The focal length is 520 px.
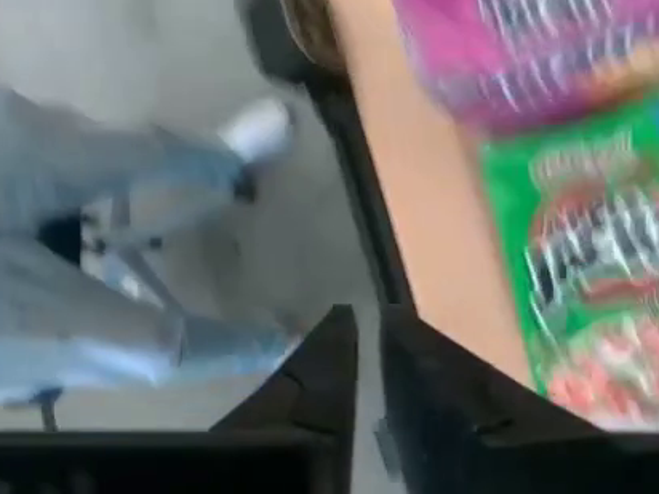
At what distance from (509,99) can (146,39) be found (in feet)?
4.767

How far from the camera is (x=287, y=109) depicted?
3.870 ft

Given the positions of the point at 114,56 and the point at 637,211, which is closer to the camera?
the point at 637,211

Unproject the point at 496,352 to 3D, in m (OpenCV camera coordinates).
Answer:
(0.078, 0.050, 0.247)

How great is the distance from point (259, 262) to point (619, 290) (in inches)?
43.43

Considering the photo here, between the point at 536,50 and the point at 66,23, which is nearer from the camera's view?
the point at 536,50

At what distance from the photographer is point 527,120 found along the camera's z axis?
0.186 metres

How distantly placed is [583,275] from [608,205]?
26mm

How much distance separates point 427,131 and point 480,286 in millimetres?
79

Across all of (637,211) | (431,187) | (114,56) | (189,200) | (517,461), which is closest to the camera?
(517,461)

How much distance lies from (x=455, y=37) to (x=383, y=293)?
0.525 feet

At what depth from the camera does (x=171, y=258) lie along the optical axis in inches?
54.64

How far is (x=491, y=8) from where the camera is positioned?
0.124 m

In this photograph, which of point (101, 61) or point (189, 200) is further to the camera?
point (101, 61)

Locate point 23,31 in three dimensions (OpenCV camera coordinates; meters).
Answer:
(-1.019, -0.718, 1.653)

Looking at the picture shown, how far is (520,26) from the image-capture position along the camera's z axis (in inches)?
4.87

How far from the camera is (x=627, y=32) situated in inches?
5.25

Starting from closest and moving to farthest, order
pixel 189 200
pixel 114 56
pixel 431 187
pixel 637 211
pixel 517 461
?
pixel 517 461 → pixel 637 211 → pixel 431 187 → pixel 189 200 → pixel 114 56

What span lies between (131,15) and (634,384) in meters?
1.561

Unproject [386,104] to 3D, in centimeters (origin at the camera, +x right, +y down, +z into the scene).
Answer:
(2.9, -7.2, 26.1)

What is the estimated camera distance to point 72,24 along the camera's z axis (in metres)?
1.535

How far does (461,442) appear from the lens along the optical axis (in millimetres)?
62

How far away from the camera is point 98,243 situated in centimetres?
132.8
